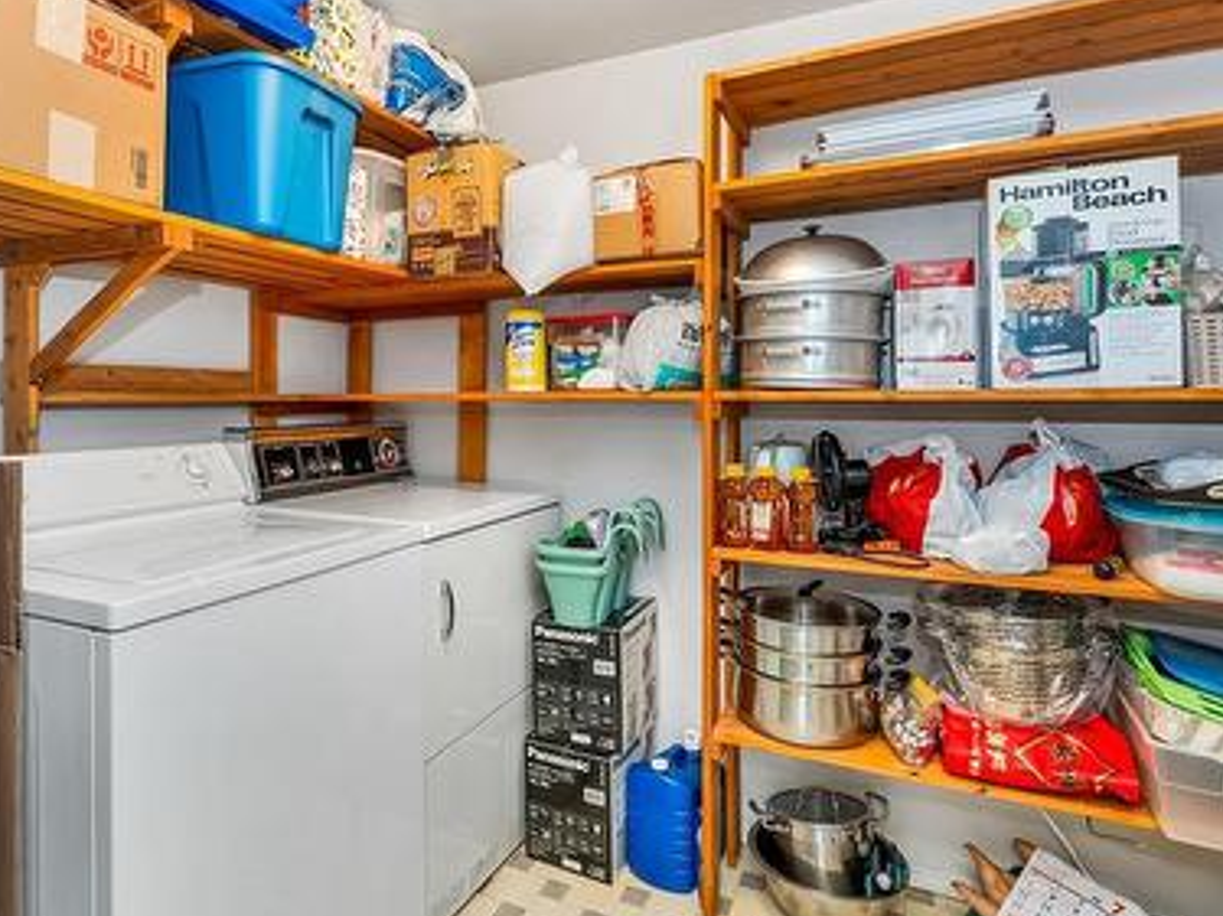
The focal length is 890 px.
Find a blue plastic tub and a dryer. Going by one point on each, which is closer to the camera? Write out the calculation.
Blue plastic tub: pixel (259, 148), depth ≈ 164.9 cm
Dryer: pixel (454, 627), depth ≈ 186.5 cm
Depths: 164.9 < 186.5
Answer: blue plastic tub
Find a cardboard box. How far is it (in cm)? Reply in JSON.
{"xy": [11, 63], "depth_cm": 129.8}
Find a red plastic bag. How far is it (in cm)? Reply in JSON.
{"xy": [1041, 754], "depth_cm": 164.2}
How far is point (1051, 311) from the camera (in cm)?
163.5
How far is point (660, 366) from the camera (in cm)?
198.6
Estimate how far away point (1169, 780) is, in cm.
153.2
